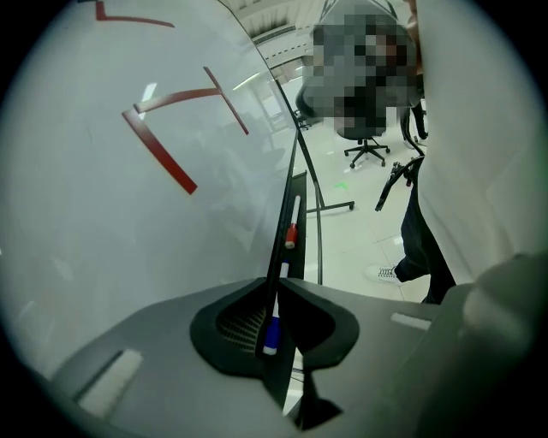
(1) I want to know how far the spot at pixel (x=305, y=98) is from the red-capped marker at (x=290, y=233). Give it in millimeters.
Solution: 169 millimetres
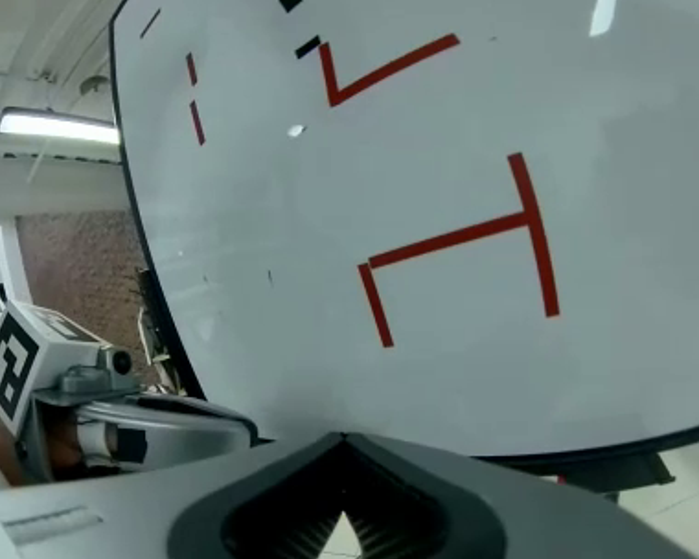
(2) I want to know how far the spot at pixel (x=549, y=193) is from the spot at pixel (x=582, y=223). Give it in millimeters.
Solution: 32 millimetres
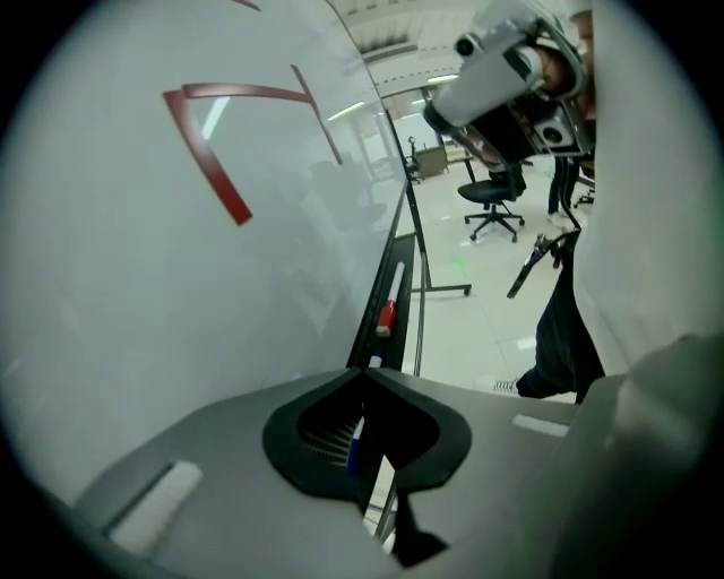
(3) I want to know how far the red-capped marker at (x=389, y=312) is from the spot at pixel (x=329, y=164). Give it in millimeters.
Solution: 163 millimetres
